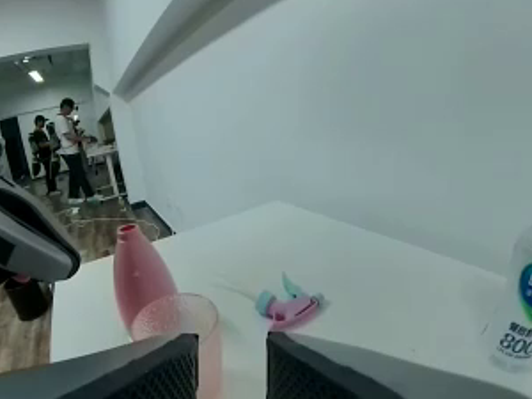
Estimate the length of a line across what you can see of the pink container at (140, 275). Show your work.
Physical span: about 6.4 cm
Edge pixels: (114, 282), (162, 262)
Span in the image = sqrt((162 - 114)^2 + (282 - 262)^2) = 52 px
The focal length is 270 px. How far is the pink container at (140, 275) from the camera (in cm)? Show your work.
Depth = focal length * physical span / span in the image = 270 * 6.4 / 52 = 33.2 cm
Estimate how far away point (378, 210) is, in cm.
55.3
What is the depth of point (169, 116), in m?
1.77
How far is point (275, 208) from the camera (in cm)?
74.1
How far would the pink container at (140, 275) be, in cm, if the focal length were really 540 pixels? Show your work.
Depth = focal length * physical span / span in the image = 540 * 6.4 / 52 = 66.5 cm
